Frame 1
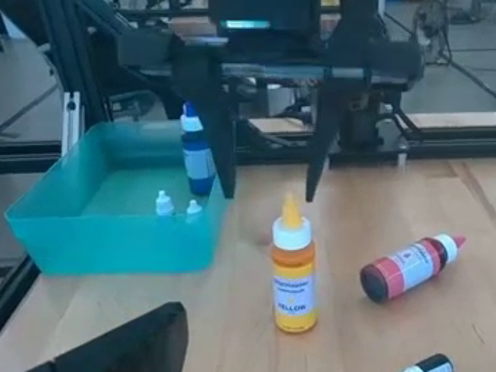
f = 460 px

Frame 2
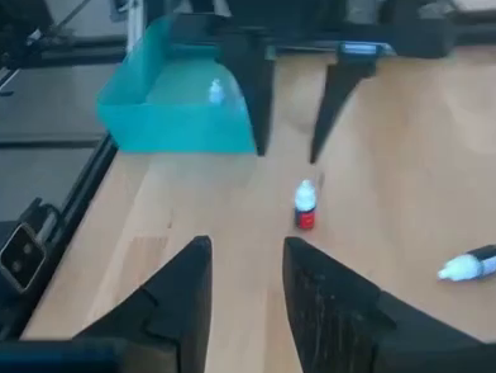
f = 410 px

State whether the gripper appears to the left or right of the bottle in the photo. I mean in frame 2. left
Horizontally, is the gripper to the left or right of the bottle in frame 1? left
